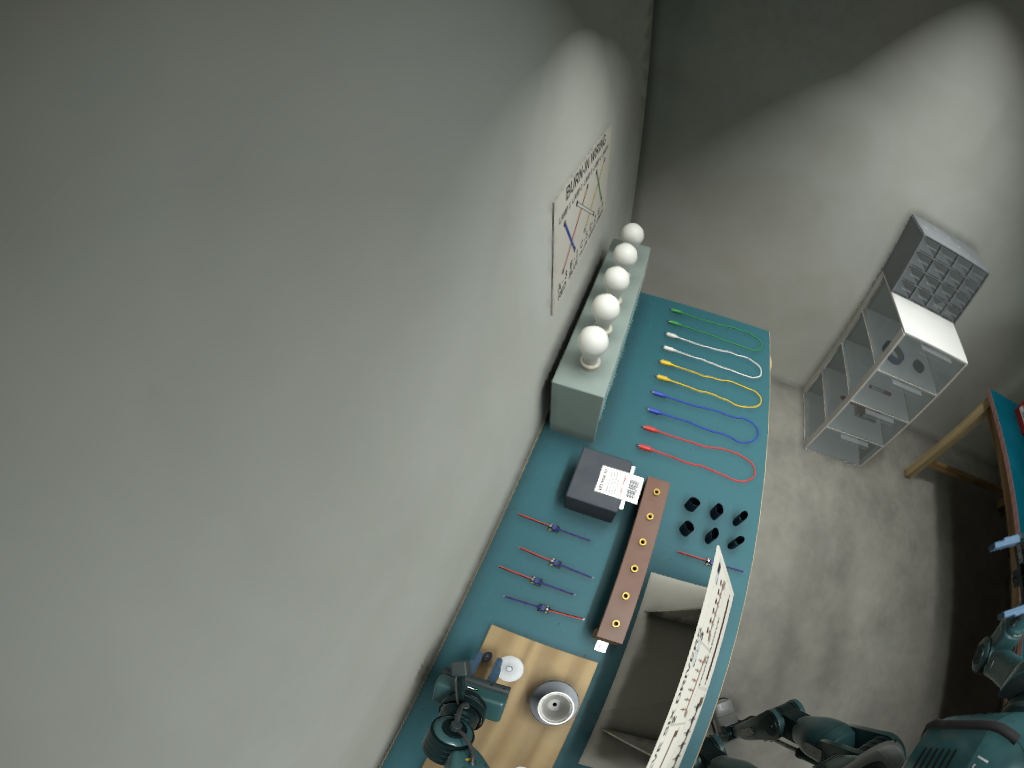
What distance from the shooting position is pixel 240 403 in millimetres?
187

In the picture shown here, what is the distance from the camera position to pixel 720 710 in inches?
43.06

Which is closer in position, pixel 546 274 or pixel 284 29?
pixel 284 29

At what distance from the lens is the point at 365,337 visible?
0.915 feet

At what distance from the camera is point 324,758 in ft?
1.140

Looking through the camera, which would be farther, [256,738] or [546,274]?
[546,274]

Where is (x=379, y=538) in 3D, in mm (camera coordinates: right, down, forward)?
(-129, 151, 378)

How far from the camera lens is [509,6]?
0.923 ft

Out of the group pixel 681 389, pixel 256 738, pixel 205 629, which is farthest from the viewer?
pixel 681 389

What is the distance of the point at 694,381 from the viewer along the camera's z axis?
3.433 feet

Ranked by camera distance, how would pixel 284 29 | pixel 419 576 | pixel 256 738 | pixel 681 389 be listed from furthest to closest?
pixel 681 389 > pixel 419 576 > pixel 256 738 > pixel 284 29

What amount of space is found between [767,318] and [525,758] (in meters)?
1.973

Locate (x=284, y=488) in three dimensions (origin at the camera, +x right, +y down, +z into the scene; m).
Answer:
(-0.145, 0.066, 0.235)

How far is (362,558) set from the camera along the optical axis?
0.355 metres

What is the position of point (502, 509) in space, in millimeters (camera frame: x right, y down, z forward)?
(-21, 271, 883)

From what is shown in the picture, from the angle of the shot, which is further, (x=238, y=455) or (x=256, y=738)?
(x=256, y=738)

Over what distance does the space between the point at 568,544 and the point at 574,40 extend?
2.944 ft

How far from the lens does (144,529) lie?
0.449 ft

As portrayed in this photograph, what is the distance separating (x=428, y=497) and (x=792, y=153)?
1.635m

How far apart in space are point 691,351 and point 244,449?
112.5cm

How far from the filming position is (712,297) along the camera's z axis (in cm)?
182.0

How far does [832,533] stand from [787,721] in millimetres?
1114

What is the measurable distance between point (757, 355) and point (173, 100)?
1.303 meters
